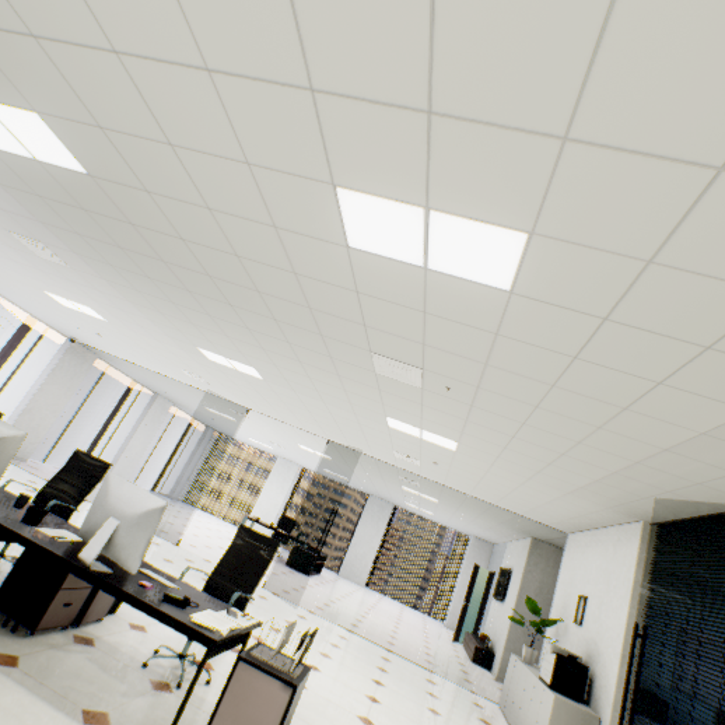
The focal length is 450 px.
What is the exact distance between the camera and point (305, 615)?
7.79m

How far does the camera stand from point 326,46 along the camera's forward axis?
5.27 feet

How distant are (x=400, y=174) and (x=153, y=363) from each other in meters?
8.93

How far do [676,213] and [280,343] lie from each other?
391 cm

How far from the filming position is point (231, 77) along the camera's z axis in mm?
1912

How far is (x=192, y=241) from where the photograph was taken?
351 centimetres

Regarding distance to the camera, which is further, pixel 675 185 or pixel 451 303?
pixel 451 303

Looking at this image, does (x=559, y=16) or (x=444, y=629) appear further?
(x=444, y=629)

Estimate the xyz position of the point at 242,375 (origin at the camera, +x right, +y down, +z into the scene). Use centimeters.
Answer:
(-190, 20, 719)

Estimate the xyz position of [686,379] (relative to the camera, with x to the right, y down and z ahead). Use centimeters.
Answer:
(186, 10, 253)

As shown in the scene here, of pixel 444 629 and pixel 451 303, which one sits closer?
pixel 451 303

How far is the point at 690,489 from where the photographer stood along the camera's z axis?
3959 millimetres

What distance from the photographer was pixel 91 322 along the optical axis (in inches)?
325

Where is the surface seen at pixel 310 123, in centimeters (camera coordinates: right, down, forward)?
(-23, -105, 196)

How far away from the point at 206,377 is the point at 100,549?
6.02m

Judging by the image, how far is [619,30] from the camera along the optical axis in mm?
1209

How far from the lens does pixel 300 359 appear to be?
515cm

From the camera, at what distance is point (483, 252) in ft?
7.40

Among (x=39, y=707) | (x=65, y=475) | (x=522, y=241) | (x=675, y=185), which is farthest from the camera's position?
(x=65, y=475)

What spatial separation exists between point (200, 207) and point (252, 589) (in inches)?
131

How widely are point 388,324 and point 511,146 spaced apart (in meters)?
1.88

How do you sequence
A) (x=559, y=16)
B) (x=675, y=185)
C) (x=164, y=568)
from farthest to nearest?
(x=164, y=568)
(x=675, y=185)
(x=559, y=16)

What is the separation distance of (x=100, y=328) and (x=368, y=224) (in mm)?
7721
